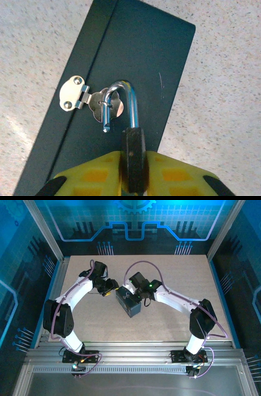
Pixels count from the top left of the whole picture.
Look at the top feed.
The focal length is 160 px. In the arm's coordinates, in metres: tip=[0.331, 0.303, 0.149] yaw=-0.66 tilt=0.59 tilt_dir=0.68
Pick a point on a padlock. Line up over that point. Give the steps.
Padlock: pixel (132, 110)
Spot straight below the gripper: (133, 158)
Error right in the picture ≈ -0.001 m
Error up in the picture ≈ 0.027 m
Picture right, in the arm's axes = (cos(yaw), sin(yaw)) = (cos(-0.66), sin(-0.66)) = (0.790, -0.613)
Picture up, in the arm's axes = (-sin(yaw), cos(yaw)) = (0.613, 0.790)
Move = error right × picture right + error up × picture up = -0.001 × (0.790, -0.613) + 0.027 × (0.613, 0.790) = (0.016, 0.022) m
New position = tip + move = (0.331, 0.303) + (0.016, 0.022) = (0.347, 0.325) m
Length of the move = √(0.016² + 0.022²) = 0.027 m
Already lined up (within 0.02 m)? 0.027 ≥ 0.02, so no
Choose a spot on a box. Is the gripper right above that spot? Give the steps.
Box: pixel (151, 45)
Spot straight below the gripper: (133, 158)
Error right in the picture ≈ 0.016 m
Error up in the picture ≈ 0.074 m
Picture right, in the arm's axes = (cos(yaw), sin(yaw)) = (cos(-0.66), sin(-0.66)) = (0.790, -0.613)
Picture up, in the arm's axes = (-sin(yaw), cos(yaw)) = (0.613, 0.790)
Move = error right × picture right + error up × picture up = 0.016 × (0.790, -0.613) + 0.074 × (0.613, 0.790) = (0.058, 0.049) m
New position = tip + move = (0.331, 0.303) + (0.058, 0.049) = (0.389, 0.352) m
Length of the move = √(0.058² + 0.049²) = 0.076 m
Lined up (within 0.02 m)? 0.076 ≥ 0.02, so no
